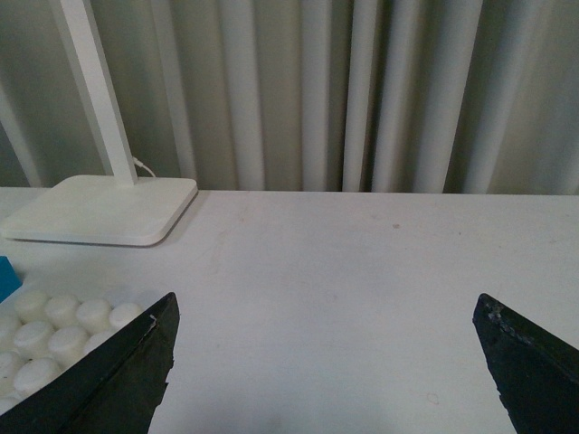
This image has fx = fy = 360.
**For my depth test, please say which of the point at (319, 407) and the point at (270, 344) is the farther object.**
the point at (270, 344)

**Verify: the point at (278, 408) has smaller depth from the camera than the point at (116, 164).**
yes

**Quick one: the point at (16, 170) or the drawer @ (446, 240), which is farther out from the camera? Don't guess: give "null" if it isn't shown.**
null

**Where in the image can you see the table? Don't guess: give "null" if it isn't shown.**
(362, 262)

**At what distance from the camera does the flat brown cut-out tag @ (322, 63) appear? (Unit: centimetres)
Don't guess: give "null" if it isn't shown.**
null

